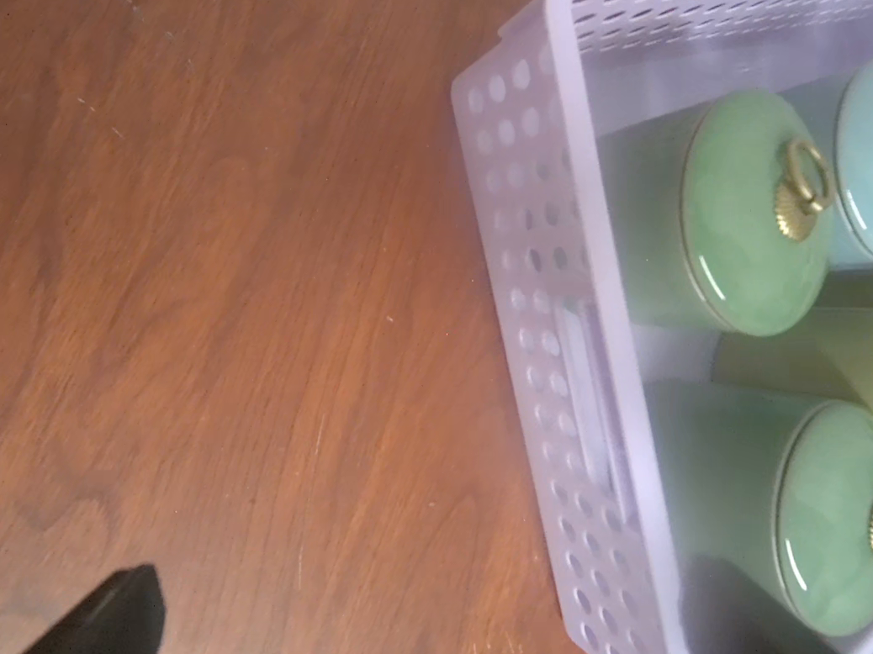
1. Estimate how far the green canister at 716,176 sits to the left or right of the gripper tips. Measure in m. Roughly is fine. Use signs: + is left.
-0.10
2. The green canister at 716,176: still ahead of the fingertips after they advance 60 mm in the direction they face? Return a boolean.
True
